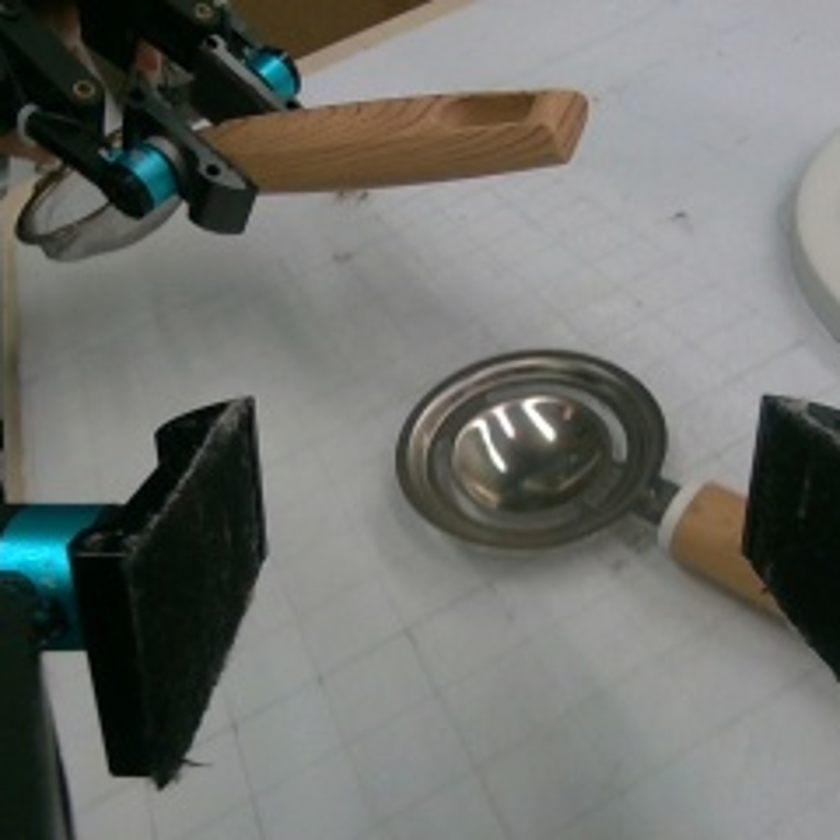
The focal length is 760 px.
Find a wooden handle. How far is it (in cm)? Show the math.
Location: (425, 138)
Edge pixels: (393, 99), (401, 183)
Size in pixels = √((401 - 393)² + (183 - 99)²) = 84 px
Actual size ≈ 1.9 cm
Distance = focal length · actual size / size in pixels = 760 · 1.9 / 84 = 17.2 cm
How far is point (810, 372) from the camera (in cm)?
21.7
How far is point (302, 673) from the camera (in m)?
0.191
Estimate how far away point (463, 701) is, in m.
0.176
